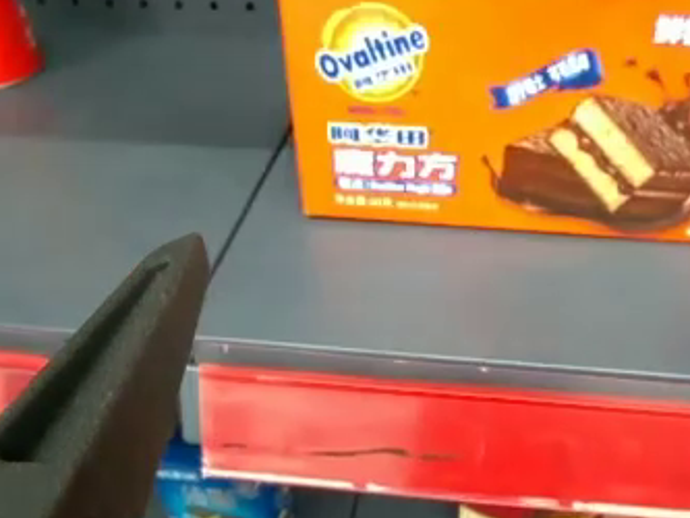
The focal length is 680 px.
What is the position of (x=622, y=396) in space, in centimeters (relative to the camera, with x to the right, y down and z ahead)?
(9.4, 4.6, 21.7)

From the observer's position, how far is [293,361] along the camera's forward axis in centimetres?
23.8

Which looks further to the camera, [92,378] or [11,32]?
[11,32]

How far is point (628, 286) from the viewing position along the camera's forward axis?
0.247 meters

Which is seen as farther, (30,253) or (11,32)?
(11,32)

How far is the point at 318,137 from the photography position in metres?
0.270

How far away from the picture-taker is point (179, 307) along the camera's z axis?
0.110 m

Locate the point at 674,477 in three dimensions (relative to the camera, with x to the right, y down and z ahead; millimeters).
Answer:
(117, 78, 226)

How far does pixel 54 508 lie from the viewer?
7.1 cm

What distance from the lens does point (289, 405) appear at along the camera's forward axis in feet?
0.799

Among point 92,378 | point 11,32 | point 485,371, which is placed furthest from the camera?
point 11,32

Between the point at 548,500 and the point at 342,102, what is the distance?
168 millimetres

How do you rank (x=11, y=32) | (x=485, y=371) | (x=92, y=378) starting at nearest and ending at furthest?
1. (x=92, y=378)
2. (x=485, y=371)
3. (x=11, y=32)

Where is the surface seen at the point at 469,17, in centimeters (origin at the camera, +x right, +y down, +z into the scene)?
(4.4, -8.4, 23.3)

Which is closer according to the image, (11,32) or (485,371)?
(485,371)

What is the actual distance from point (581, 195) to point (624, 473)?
10.7cm

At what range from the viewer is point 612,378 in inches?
8.47

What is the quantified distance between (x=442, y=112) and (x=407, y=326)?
8.2 centimetres

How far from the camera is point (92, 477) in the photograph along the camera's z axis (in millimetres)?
79

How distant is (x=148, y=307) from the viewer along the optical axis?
103 mm

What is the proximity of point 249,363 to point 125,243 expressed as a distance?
0.087 metres

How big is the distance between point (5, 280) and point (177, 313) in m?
0.199

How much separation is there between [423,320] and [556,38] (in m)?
0.109
